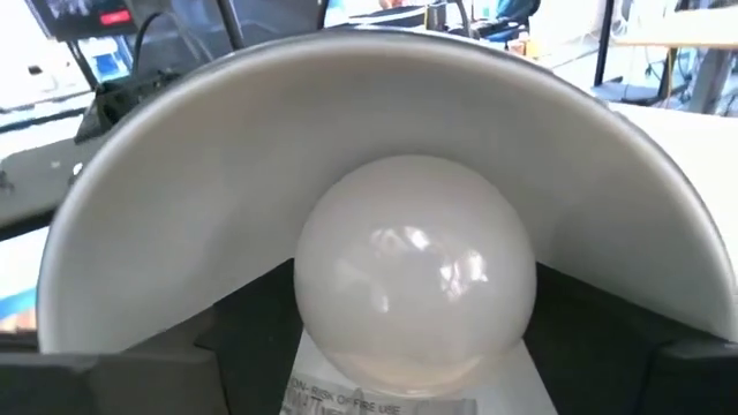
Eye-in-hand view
The range from the camera to pixel column 424, row 167 is 0.083 m.
In this image, the depth of pixel column 348, row 310 is roughly 0.074 m.
Relative to the camera, pixel column 337, row 205 sits at a depth of 0.081 m.
From the viewpoint of this photo, pixel column 411, row 310 is 0.074 m away.
